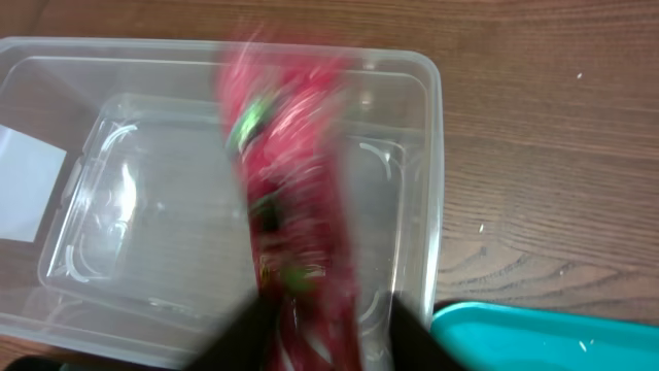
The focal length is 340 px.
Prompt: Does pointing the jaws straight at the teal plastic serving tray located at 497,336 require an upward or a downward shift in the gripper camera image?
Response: down

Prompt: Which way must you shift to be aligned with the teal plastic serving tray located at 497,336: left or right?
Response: right

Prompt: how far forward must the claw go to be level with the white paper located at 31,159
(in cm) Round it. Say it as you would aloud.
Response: nineteen centimetres

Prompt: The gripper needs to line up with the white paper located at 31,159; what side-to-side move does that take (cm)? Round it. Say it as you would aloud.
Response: left twenty-five centimetres

